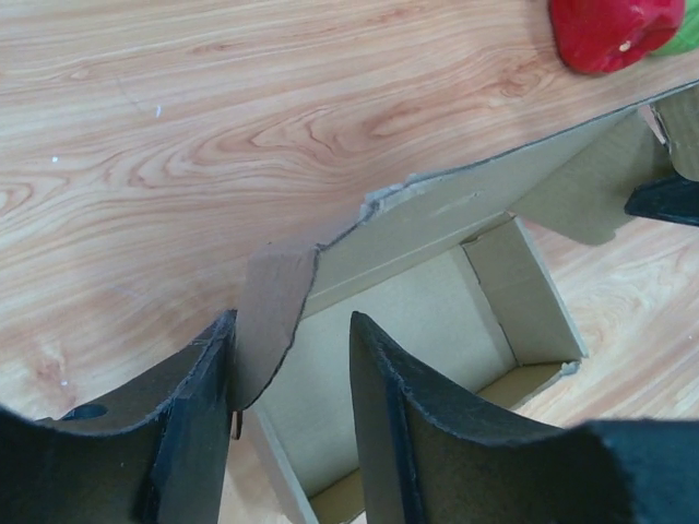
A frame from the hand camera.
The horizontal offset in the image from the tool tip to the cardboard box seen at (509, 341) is 14.0 centimetres to the right.
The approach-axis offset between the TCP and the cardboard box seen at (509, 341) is 7.6 centimetres.
